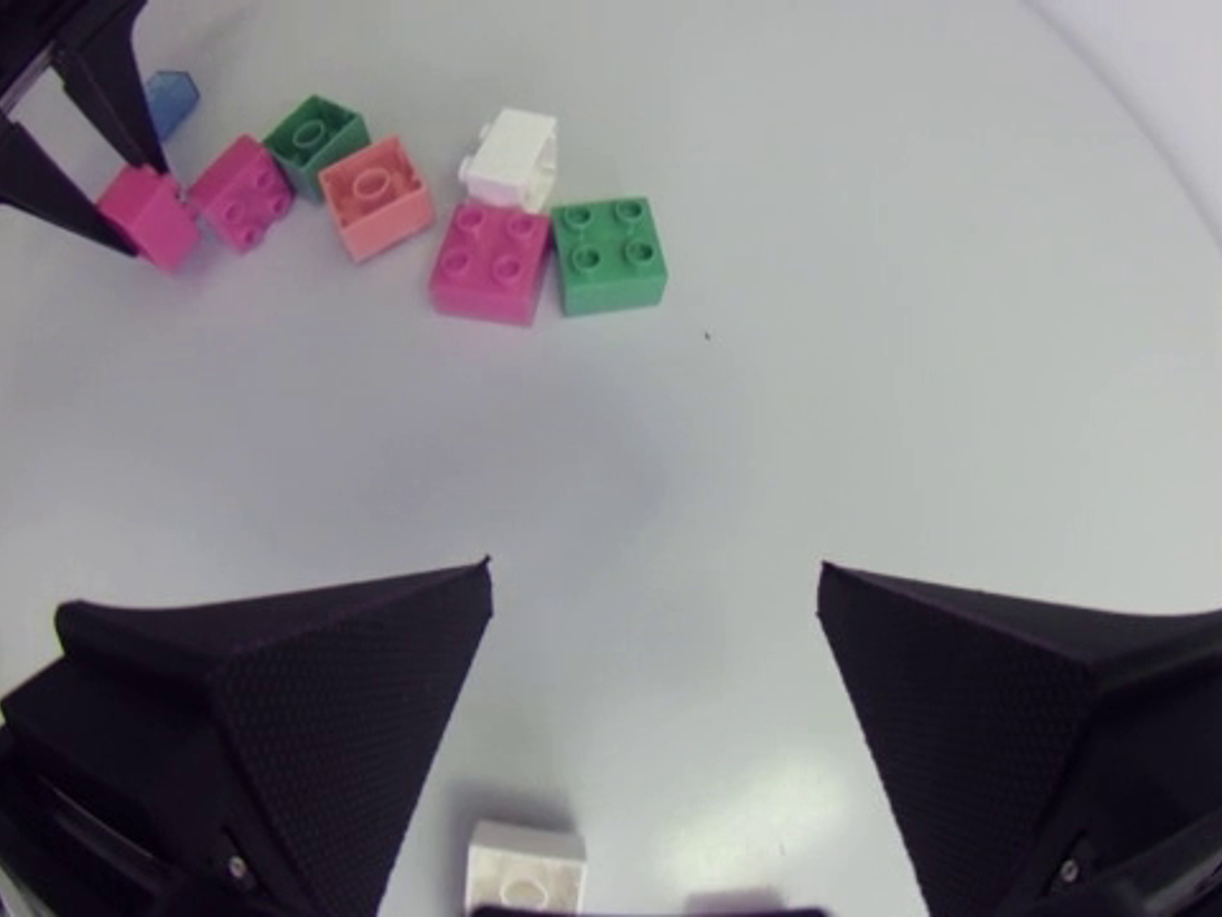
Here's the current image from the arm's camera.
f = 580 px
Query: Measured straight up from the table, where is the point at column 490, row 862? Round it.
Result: 2cm
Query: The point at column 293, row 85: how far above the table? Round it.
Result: 0cm
